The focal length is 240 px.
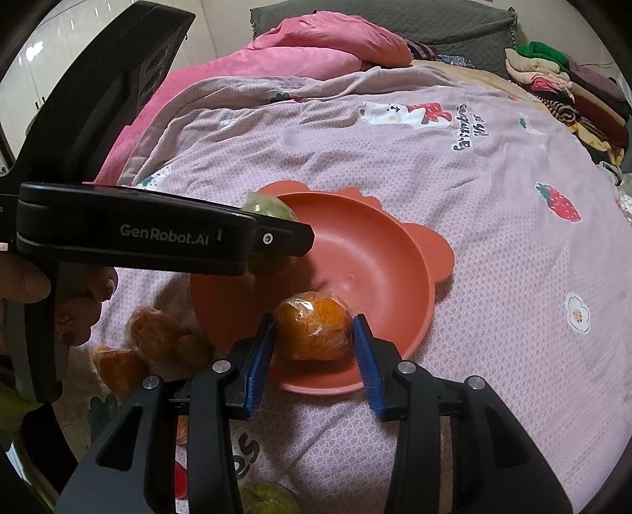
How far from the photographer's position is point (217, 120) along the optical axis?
32.3cm

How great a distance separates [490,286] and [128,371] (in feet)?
0.826

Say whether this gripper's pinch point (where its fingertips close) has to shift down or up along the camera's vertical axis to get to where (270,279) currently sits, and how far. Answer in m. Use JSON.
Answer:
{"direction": "up", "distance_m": 0.024}

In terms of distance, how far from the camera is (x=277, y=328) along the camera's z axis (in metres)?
0.110

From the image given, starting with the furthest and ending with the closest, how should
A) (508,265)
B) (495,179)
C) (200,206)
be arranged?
(495,179) > (508,265) > (200,206)

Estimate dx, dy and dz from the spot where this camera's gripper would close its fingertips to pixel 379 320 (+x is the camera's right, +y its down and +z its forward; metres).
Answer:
(0.036, -0.002, 0.002)

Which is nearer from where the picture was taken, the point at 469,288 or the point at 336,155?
the point at 469,288

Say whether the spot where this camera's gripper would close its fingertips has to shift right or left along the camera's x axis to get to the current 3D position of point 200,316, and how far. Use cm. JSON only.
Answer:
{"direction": "left", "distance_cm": 6.7}

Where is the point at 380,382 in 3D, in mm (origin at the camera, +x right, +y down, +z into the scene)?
(22, 39, 69)

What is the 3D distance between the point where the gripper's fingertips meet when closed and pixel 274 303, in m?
0.034

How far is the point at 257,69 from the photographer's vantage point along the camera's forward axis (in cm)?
36.8

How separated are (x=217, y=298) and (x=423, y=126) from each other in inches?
13.39

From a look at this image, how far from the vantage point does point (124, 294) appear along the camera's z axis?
0.562ft

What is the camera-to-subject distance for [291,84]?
0.403 metres

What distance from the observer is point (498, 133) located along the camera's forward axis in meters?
0.254

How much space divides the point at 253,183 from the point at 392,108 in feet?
0.842

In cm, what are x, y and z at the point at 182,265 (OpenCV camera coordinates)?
(-3.8, 0.1, 6.4)

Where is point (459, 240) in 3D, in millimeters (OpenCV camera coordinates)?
(107, -15, 153)

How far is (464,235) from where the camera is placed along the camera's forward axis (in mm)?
155

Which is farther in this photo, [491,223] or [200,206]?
[491,223]

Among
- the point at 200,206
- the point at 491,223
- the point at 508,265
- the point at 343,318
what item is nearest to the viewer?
the point at 200,206

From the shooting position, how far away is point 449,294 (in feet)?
0.435

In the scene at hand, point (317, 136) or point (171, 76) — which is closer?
point (317, 136)

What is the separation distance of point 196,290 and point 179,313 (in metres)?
0.036

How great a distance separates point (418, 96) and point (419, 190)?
35.3cm

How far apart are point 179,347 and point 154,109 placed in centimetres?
42.1

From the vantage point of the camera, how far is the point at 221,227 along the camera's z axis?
2.62 inches
